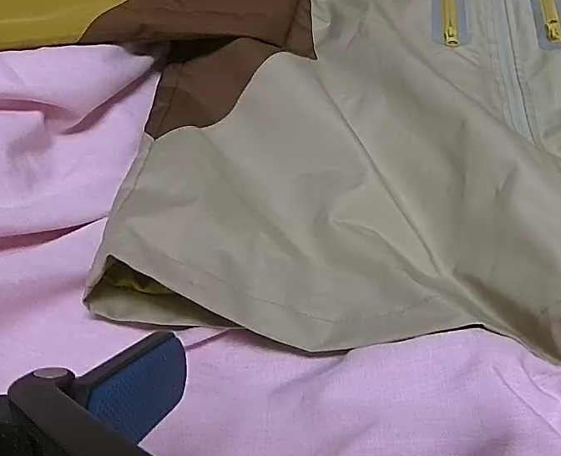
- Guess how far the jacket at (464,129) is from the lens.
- 33.8 cm
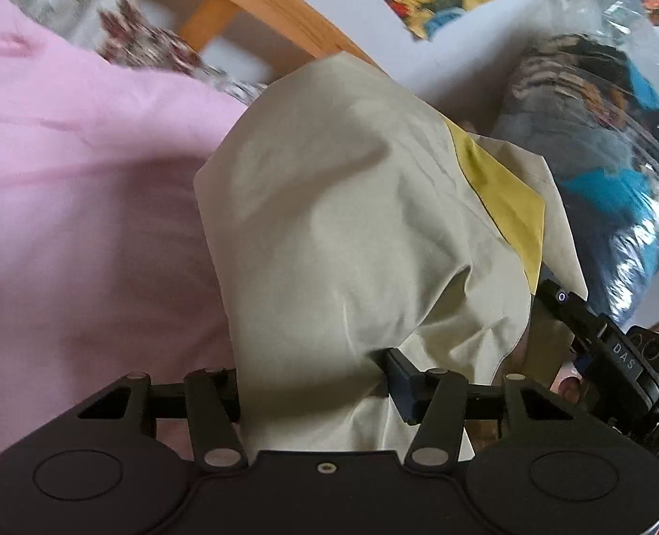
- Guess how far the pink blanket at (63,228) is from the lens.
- 19.7 cm
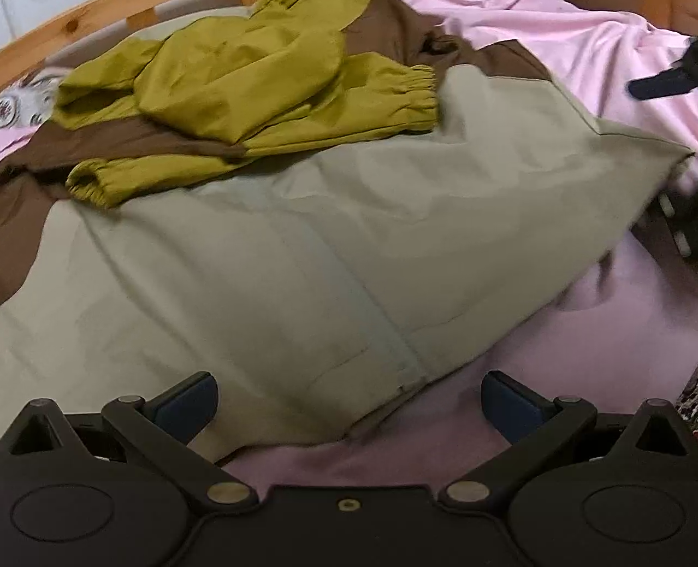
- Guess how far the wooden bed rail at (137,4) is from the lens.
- 44.9 cm
